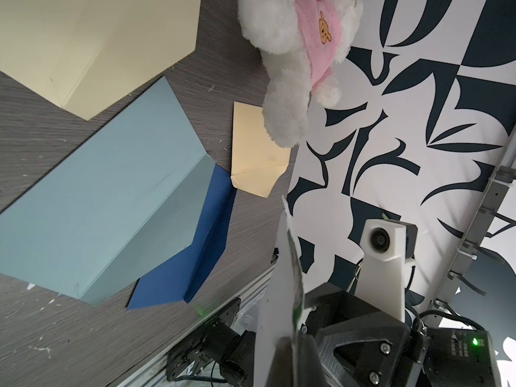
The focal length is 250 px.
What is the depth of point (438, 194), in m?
0.59
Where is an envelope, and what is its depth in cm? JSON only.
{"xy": [82, 48], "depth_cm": 19.9}
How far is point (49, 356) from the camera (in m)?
0.26
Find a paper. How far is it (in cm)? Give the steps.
Location: (105, 218)
Opposite edges: (57, 165), (147, 272)
Size in the image = sqrt((147 - 57)**2 + (272 - 165)**2) = 140 px
True size ~ 15.7 cm
Distance = focal length * true size / size in the image = 250 * 15.7 / 140 = 28.0 cm
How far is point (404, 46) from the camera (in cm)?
57.3
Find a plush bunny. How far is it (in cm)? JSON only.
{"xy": [283, 36], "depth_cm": 28.2}
